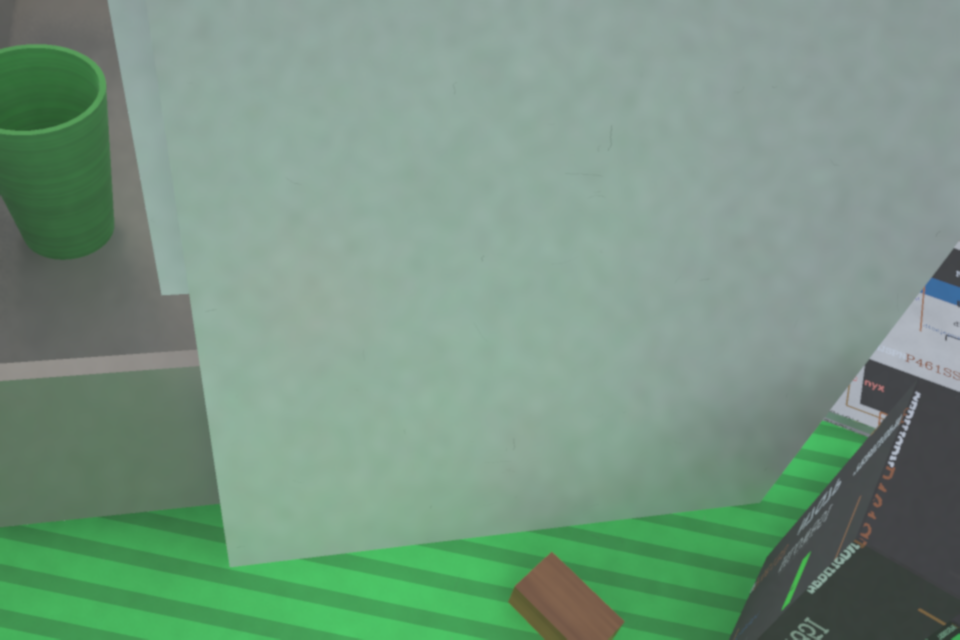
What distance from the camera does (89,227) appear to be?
0.524 meters

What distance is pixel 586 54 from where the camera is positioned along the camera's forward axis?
0.258 meters

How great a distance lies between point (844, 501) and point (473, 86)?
0.234 m

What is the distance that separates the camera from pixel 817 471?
0.540 m

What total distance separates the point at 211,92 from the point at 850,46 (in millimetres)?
178

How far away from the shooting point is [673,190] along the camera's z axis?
308 millimetres

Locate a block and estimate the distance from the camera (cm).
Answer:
[563,604], 44.9 cm

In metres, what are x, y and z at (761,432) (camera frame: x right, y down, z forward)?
(0.133, 0.053, 0.456)

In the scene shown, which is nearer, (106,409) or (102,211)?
(106,409)

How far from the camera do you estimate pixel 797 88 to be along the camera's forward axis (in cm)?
28.3

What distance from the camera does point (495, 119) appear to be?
270 mm

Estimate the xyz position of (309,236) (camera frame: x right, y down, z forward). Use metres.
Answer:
(-0.052, -0.025, 0.292)

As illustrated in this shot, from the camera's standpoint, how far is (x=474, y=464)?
16.75 inches

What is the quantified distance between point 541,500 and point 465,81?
261 mm

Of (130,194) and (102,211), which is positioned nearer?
(102,211)

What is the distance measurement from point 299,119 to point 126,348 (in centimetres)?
29.2

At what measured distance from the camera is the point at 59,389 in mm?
369
